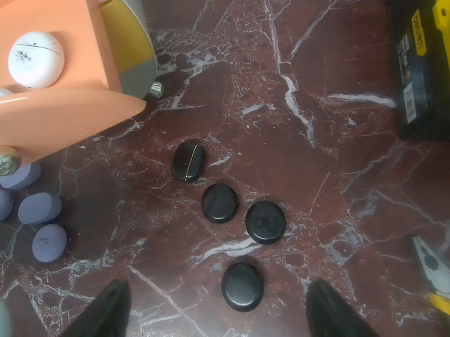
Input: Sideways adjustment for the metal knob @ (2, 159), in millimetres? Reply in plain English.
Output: Looks like 161 mm to the left.
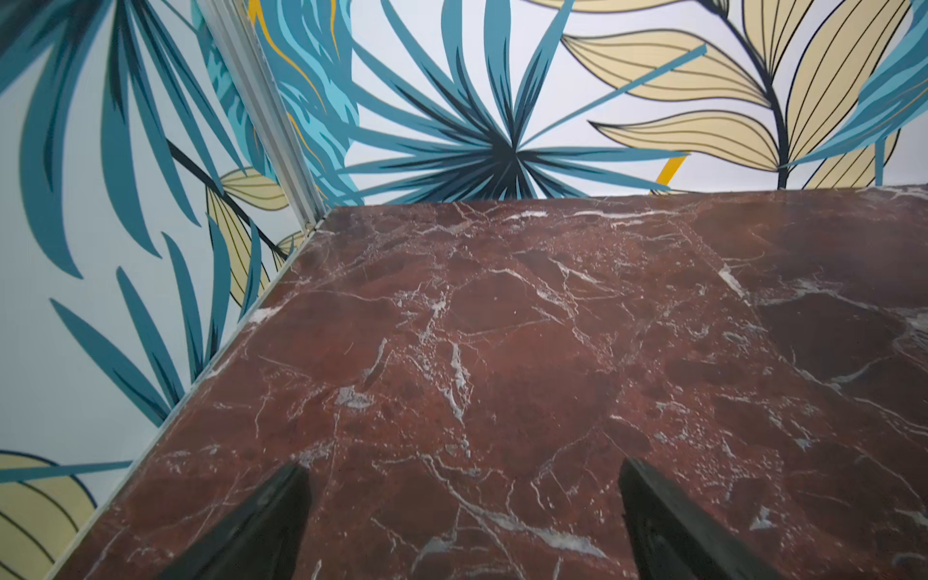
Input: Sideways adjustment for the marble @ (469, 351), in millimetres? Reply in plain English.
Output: Looks like 5 mm to the right.
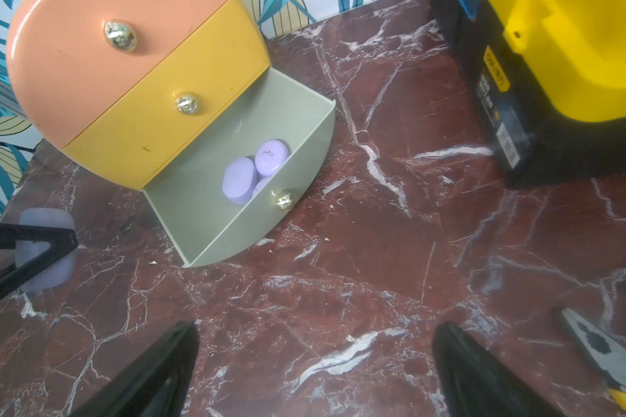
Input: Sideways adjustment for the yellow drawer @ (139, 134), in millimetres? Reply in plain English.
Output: Looks like 181 mm to the left.
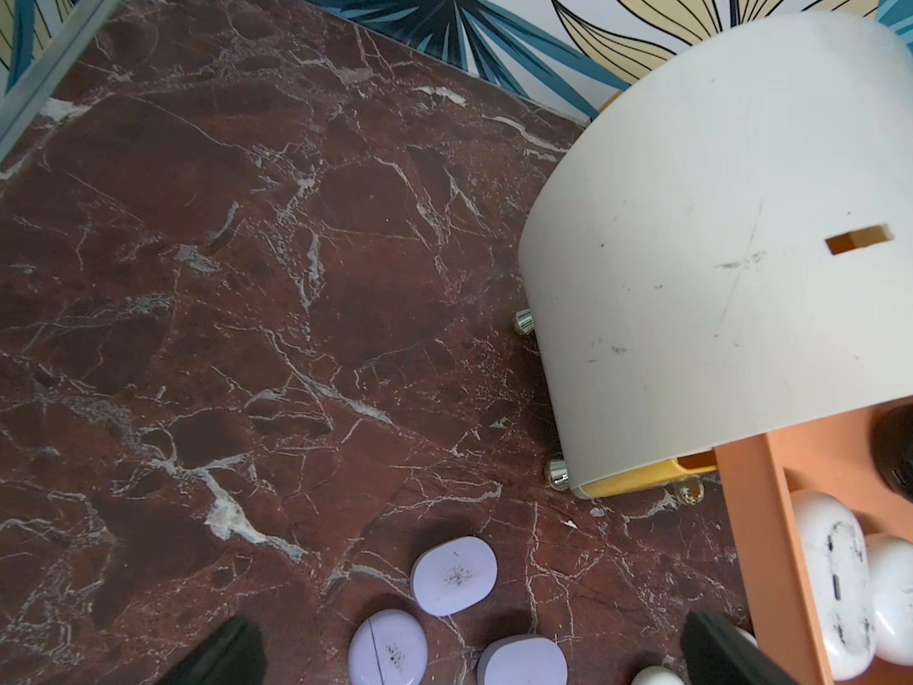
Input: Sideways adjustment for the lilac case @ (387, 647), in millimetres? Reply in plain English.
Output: Looks like 53 mm to the left.
